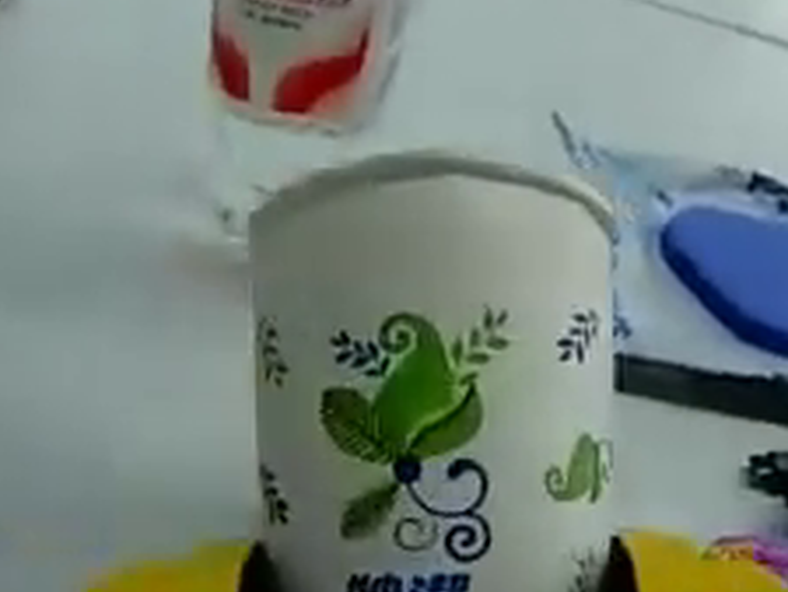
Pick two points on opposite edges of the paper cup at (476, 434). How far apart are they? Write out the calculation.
Physical size ~ 5.1 cm
Edges: (257, 434), (607, 434)
Size in the image = 607 - 257 = 350 px
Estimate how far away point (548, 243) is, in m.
0.10
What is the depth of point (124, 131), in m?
0.27
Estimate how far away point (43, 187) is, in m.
0.24
